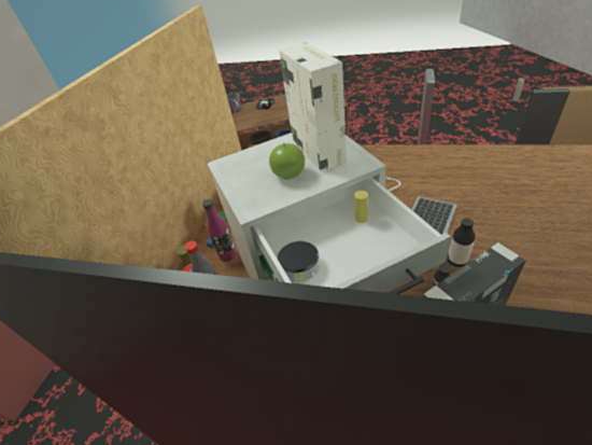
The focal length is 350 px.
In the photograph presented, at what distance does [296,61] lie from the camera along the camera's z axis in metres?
0.714

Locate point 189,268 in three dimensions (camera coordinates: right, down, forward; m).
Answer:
(-0.319, 0.139, 1.064)

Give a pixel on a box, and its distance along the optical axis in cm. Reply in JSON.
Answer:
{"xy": [315, 103], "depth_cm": 70.7}

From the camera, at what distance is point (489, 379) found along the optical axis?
40.2cm

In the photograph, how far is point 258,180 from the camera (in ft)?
2.704

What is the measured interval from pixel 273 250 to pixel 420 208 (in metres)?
0.650

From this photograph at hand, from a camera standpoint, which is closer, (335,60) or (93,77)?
(335,60)

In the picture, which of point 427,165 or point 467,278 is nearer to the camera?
point 467,278

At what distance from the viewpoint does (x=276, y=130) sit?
6.990ft

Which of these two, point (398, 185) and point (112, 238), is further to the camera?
point (398, 185)

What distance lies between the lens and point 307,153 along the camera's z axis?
86.3 cm

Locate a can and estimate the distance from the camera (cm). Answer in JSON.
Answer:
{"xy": [299, 260], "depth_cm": 69.7}

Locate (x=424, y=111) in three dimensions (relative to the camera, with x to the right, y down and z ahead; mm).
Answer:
(814, -702, 2257)

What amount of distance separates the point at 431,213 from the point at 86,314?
101.8 centimetres

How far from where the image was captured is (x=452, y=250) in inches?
39.58

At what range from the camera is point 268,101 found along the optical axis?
1958 mm

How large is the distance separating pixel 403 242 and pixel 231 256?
0.607 meters

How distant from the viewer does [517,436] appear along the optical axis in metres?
0.488

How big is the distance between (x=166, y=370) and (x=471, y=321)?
20.52 inches

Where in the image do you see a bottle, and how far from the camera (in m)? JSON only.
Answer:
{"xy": [462, 244], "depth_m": 0.965}
